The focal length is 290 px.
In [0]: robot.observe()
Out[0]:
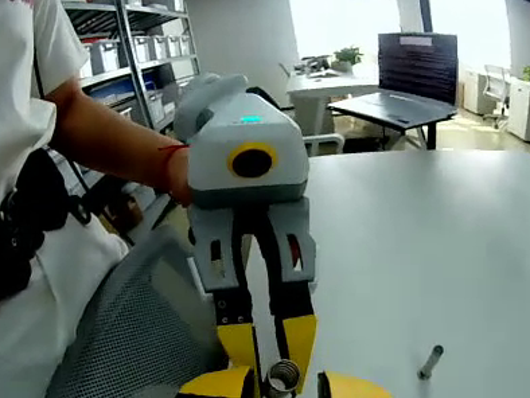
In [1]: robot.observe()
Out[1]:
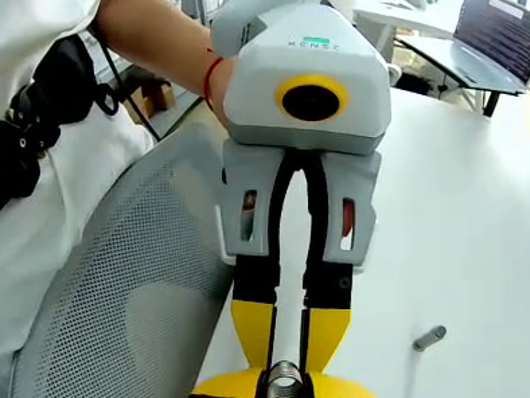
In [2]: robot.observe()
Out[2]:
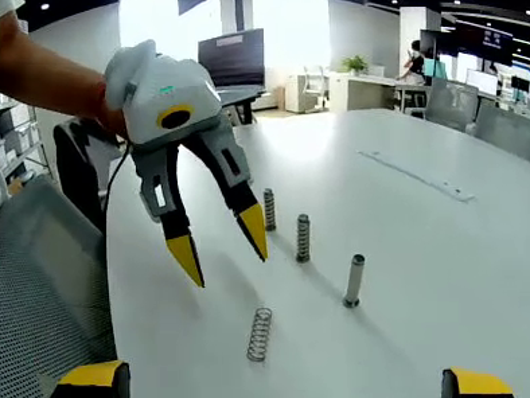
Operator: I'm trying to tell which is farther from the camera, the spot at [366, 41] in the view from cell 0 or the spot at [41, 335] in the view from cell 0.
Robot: The spot at [366, 41] in the view from cell 0.
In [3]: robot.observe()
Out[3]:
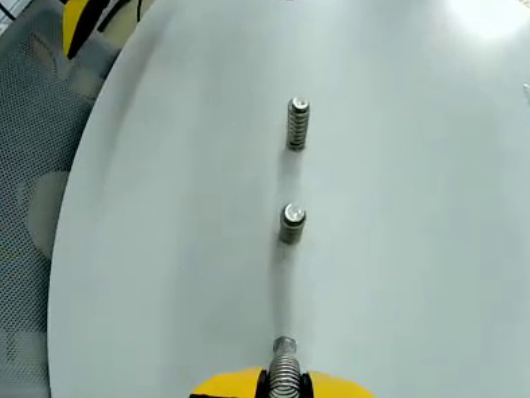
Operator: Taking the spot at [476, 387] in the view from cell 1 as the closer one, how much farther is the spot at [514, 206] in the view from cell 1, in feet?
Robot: 0.6 ft.
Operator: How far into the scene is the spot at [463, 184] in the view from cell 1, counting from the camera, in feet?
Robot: 1.4 ft.
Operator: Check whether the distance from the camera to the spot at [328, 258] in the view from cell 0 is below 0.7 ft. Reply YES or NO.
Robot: NO.
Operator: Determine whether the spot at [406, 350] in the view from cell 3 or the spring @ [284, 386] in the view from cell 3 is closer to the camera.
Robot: The spring @ [284, 386] in the view from cell 3.
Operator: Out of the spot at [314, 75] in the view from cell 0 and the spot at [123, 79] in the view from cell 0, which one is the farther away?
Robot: The spot at [314, 75] in the view from cell 0.
